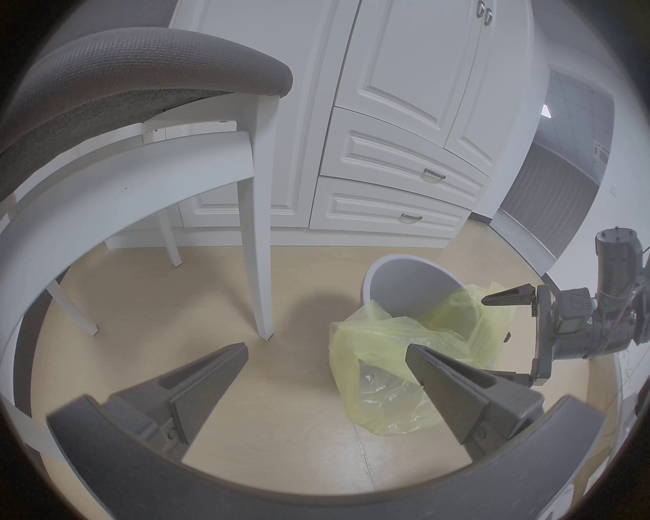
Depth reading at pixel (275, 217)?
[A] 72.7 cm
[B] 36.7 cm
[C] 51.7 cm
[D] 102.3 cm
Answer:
C
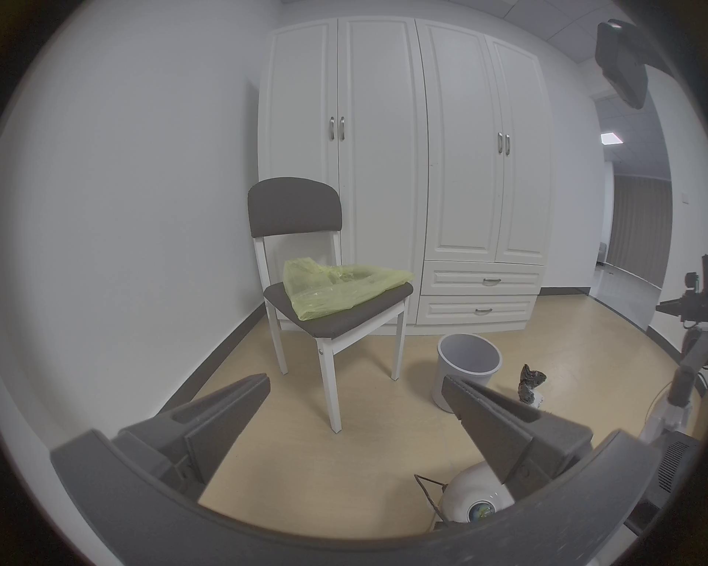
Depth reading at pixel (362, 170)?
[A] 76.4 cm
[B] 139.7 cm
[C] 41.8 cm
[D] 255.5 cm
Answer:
A
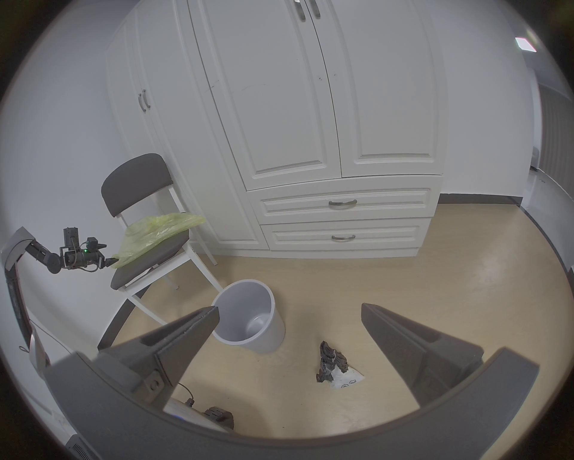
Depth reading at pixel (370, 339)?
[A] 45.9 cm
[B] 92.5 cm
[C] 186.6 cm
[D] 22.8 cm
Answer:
A
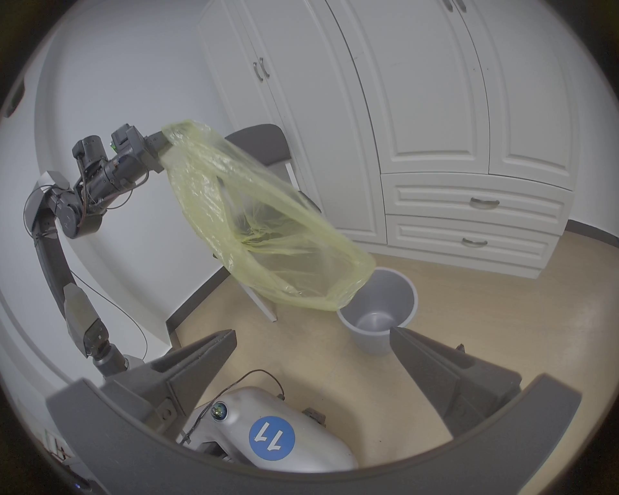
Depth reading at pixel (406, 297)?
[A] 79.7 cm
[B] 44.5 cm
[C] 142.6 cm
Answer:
B
